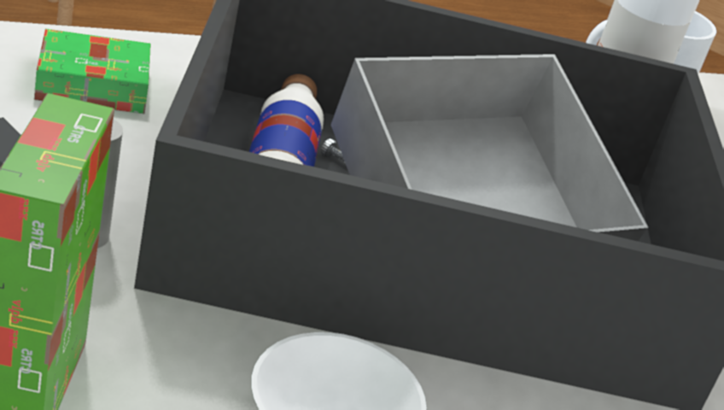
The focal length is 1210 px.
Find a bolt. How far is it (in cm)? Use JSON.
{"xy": [331, 149], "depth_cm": 100.2}
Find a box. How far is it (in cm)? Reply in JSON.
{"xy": [94, 70], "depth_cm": 98.8}
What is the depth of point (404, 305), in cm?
81.2
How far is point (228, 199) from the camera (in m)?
0.78
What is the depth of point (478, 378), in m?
0.82
